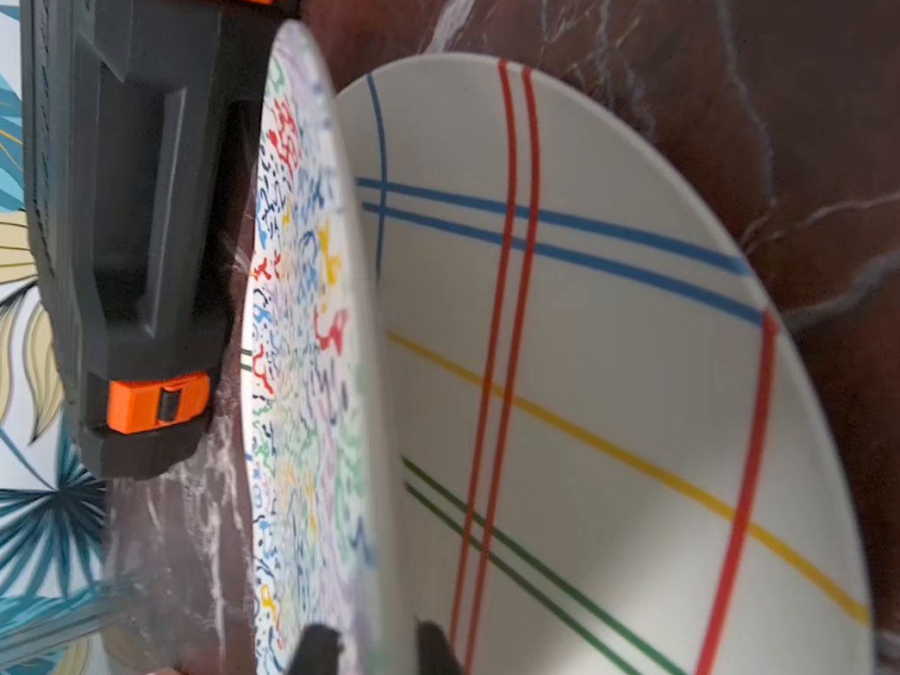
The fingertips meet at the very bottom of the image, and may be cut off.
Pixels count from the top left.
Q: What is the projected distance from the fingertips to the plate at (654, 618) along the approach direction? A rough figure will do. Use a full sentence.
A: Ignoring sideways offset, the plate at (654, 618) is ahead of the fingertips along the gripper's axis by 3 centimeters.
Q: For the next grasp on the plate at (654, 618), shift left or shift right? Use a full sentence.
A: For alignment with the plate at (654, 618), the direction of travel is right.
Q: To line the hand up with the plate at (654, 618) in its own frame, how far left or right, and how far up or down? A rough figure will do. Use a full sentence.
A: To center the plate at (654, 618) on the tool axis, the gripper moves 6 centimeters to the right and 3 centimeters down.
